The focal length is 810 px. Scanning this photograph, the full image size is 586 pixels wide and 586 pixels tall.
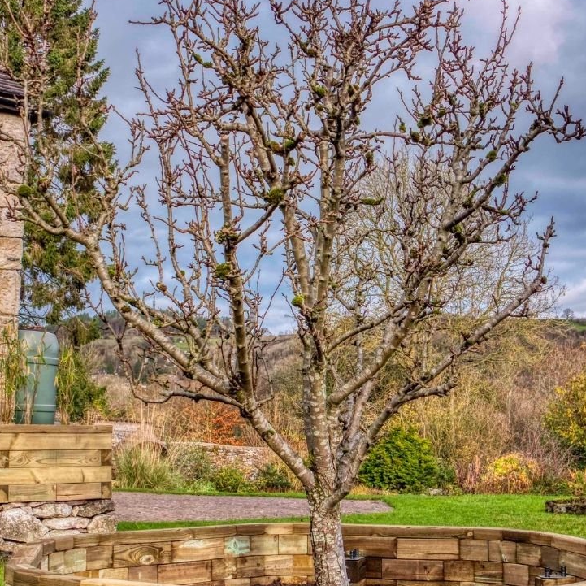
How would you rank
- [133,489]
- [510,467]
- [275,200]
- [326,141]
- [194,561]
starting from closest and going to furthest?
[275,200] < [326,141] < [194,561] < [133,489] < [510,467]

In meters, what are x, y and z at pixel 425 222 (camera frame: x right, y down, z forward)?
(0.72, -0.39, 4.39)

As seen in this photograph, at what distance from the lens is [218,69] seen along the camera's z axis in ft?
12.7

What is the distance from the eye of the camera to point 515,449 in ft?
59.5

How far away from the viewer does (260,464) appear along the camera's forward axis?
1571cm

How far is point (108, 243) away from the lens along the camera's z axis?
14.2ft

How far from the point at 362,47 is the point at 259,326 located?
155 centimetres

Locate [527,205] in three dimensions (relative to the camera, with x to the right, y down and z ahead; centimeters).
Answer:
(131, -49, 445)

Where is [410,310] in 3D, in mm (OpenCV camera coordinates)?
(582, 89, 3981)

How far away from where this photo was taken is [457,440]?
57.3ft

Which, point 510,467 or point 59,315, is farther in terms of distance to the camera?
point 59,315

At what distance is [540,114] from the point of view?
3868mm

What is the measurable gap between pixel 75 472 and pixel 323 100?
4408mm

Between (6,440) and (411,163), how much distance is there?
14.7m

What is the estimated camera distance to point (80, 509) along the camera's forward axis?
23.0 feet

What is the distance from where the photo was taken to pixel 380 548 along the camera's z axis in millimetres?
5256

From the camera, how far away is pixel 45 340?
7.75 m

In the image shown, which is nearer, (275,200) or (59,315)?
(275,200)

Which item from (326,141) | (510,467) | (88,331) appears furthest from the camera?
(88,331)

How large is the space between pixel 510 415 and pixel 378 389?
3.96 m

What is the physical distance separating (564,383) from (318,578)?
1898 centimetres

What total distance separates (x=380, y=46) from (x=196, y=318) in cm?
167

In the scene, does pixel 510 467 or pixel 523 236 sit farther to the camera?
pixel 523 236
